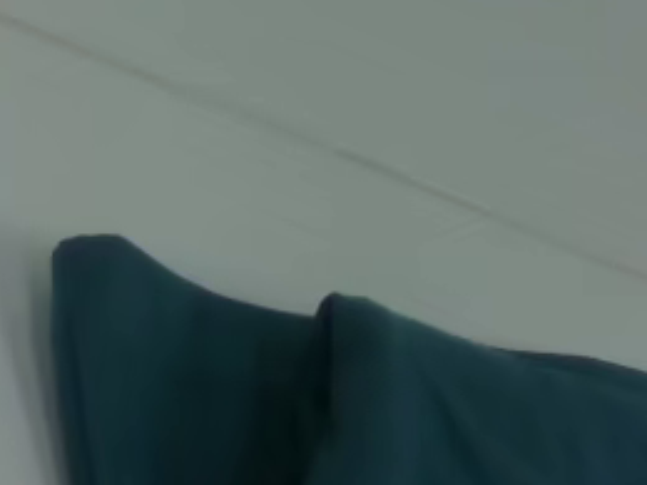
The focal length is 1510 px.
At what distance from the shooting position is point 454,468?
0.958 ft

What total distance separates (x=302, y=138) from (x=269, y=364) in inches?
3.22

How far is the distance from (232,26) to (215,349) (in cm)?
11.2

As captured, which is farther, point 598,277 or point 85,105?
point 598,277

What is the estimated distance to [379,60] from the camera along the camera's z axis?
391mm

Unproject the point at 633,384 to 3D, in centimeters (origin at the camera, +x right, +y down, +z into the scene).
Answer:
(6.9, 3.2, 35.4)

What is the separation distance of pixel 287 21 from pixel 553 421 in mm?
120

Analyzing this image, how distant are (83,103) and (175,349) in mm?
66

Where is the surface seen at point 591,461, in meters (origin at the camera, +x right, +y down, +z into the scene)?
(0.055, 0.045, 0.324)

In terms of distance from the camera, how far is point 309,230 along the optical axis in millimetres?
324

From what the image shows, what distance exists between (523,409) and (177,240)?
0.082 metres

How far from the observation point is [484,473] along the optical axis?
0.970 feet

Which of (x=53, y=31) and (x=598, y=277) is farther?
(x=598, y=277)

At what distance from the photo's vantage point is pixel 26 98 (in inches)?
11.77

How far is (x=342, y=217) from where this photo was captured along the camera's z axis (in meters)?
0.334

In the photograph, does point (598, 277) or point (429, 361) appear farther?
point (598, 277)

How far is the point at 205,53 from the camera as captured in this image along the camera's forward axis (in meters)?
0.347

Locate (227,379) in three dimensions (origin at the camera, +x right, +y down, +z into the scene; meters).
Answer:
(-0.017, 0.025, 0.271)

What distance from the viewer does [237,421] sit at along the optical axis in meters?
0.265

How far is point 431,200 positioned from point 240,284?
7.6 cm

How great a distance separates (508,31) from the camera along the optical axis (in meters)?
0.446
